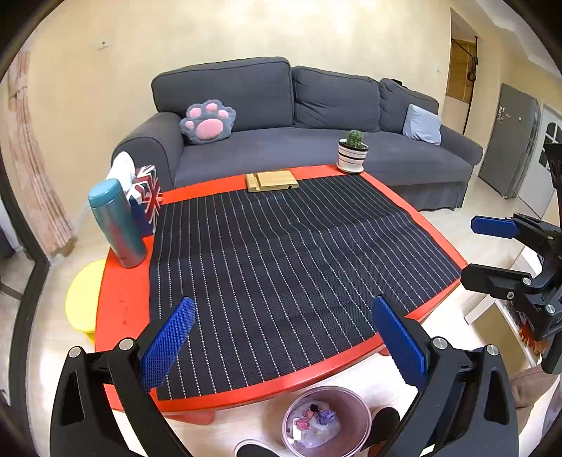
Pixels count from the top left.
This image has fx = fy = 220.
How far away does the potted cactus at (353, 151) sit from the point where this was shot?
57.2cm
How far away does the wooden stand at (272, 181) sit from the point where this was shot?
53.4cm
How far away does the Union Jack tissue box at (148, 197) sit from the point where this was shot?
38.0cm
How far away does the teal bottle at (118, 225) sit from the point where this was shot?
27.7cm
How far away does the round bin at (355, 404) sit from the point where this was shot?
40.1cm
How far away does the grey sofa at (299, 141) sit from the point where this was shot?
95.9cm
